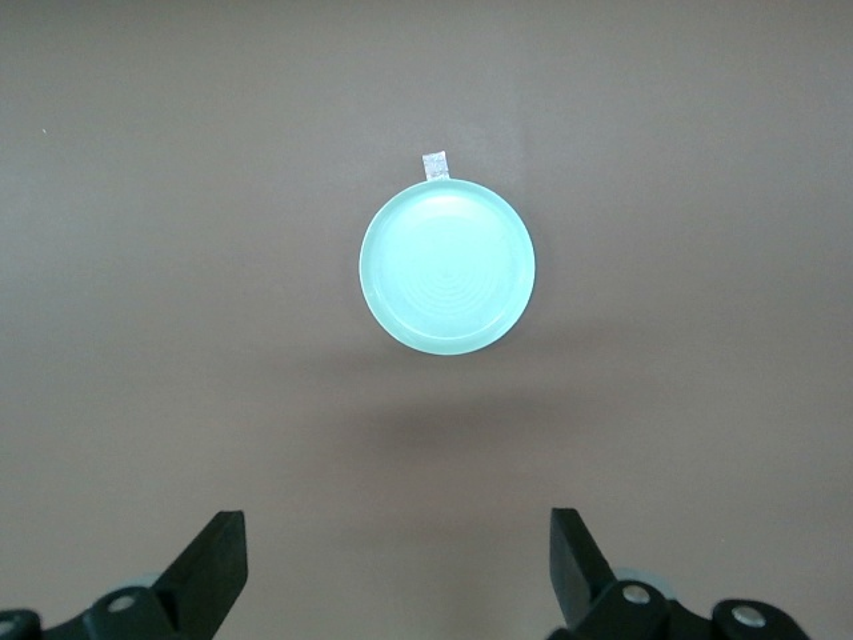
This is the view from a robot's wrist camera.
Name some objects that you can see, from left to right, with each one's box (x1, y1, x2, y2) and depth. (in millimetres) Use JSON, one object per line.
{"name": "light blue plate", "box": [360, 179, 534, 355], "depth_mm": 552}
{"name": "white tape piece", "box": [423, 151, 450, 181], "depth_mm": 536}

